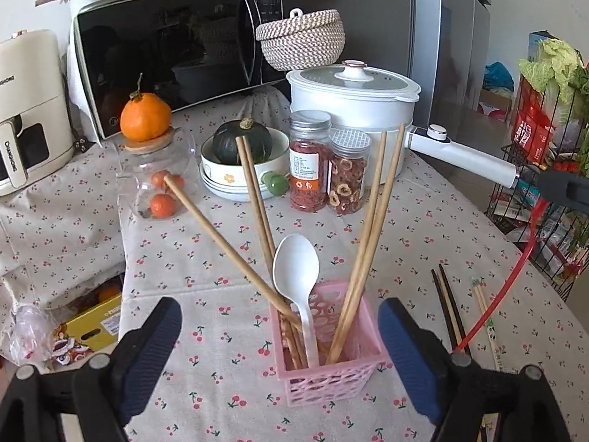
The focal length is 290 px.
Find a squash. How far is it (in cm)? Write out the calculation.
Pixel: (258, 137)
Opposite edges: (212, 143), (272, 139)
Span in pixels = sqrt((272 - 212)^2 + (143 - 139)^2) = 60 px
Real span: about 9.8 cm
Distance from the camera = focal length * real span / span in pixels = 290 * 9.8 / 60 = 47.4 cm
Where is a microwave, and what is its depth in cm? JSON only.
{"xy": [193, 46], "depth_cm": 46.5}
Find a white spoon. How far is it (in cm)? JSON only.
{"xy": [295, 263], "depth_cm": 20.4}
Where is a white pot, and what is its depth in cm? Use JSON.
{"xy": [360, 97], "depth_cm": 36.6}
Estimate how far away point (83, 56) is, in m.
0.329
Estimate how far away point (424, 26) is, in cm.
47.4
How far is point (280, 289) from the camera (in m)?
0.204
